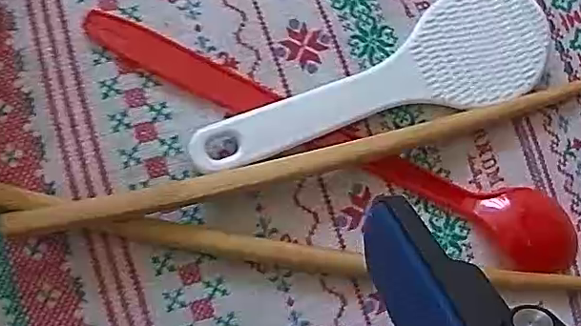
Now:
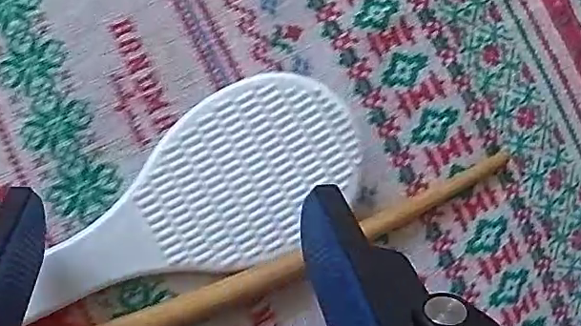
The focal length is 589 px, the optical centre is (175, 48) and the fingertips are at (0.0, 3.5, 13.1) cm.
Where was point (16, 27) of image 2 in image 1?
out of view
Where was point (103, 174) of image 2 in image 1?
[385, 32]
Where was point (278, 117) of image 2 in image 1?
[495, 10]
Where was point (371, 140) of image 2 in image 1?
[548, 39]
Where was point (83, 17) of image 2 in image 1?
out of view
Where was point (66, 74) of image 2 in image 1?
out of view
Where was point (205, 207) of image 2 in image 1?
[453, 62]
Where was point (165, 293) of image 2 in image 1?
[422, 117]
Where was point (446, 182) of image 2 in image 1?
out of view
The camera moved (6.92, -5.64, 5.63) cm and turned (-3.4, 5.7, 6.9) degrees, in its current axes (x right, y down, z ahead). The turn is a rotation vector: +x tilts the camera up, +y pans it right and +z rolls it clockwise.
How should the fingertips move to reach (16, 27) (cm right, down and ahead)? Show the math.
In image 1: out of view, so can't triangulate
Estimated depth ≈ 15.4 cm
Right of the camera ≈ -4.3 cm
Down from the camera ≈ -0.6 cm
From the fingertips = (right, down, depth) - fingertips = (-4.3, -0.6, 15.4) - (0.0, 3.5, 13.1) = (-4.3, -4.1, 2.3) cm
Between the fingers? no
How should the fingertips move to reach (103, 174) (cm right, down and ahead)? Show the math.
In image 1: (385, 32)
Lens distortion: small
Corrected for the turn = (385, 32) rotated by (3.4, -5.7, -6.9) degrees = (317, -23)
Shift in x = 317 - 103 = 214 px
Pixels from centre = 317 - 175 = 142 px
Depth = (focal length * move right - pixels from centre * move ahead) / shift = (589 * 6.92 - 142 * 5.63) / 214 = (4075.88 - 799.46) / 214 = 3276.42 / 214 = 15.3 cm
Right of the camera = (x - centre x) * depth / focal length = (103 - 175) * 15.3 / 589 = -1.9 cm
Down from the camera = (y - centre y) * depth / focal length = (174 - 48) * 15.3 / 589 = 3.3 cm
From the fingertips = (right, down, depth) - fingertips = (-1.9, 3.3, 15.3) - (0.0, 3.5, 13.1) = (-1.9, -0.2, 2.2) cm
Between the fingers? no
